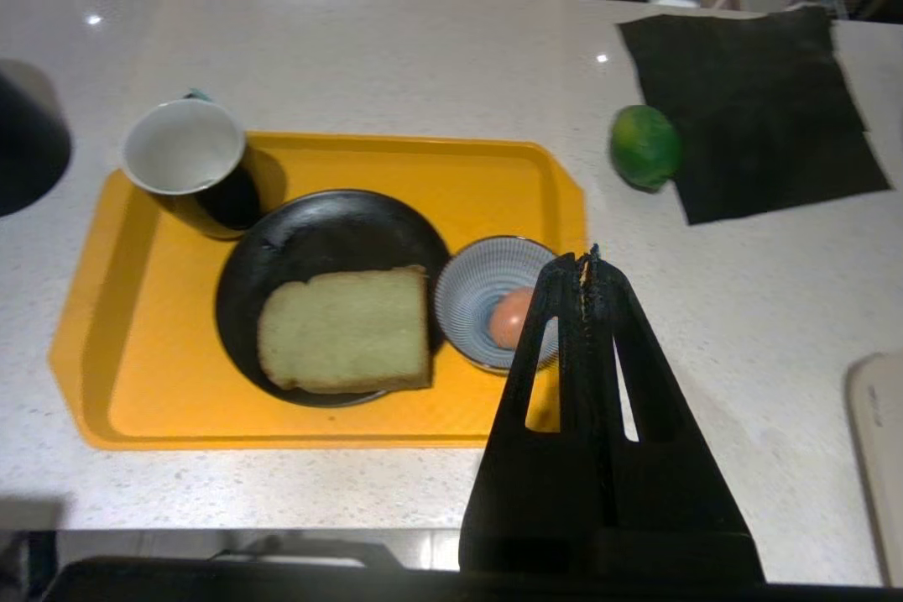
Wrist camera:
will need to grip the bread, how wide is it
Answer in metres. 0.136 m
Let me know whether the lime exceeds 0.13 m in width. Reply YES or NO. NO
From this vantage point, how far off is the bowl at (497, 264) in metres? 0.468 m
